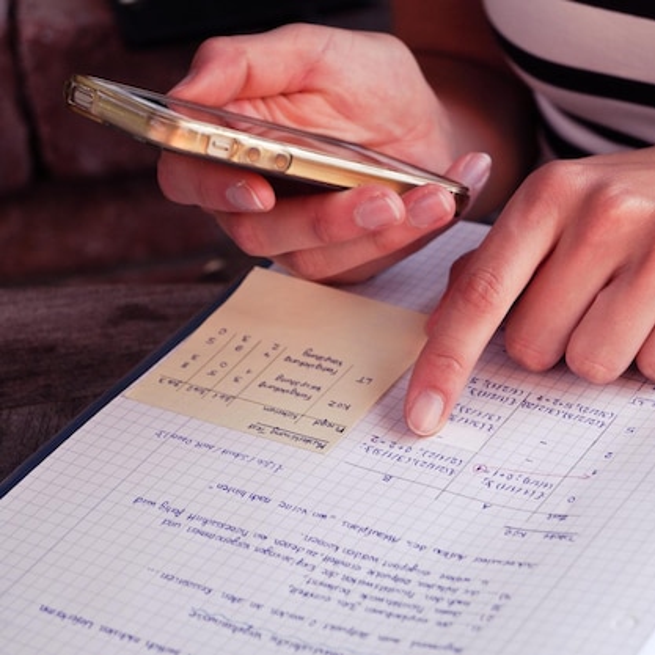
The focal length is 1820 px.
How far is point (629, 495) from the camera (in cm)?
53.9
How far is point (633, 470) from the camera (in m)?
0.549
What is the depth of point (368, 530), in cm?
53.9
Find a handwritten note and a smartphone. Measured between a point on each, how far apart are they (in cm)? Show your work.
Handwritten note: pixel (286, 360), depth ≈ 61.6 cm
Smartphone: pixel (244, 139), depth ≈ 57.4 cm
Difference across the image ≈ 7.1 cm
Depth difference = 61.6 − 57.4 = 4.2 cm
Straight-line distance = √(difference across the image² + depth difference²) = √(7.1² + 4.2²) = 8.2 cm
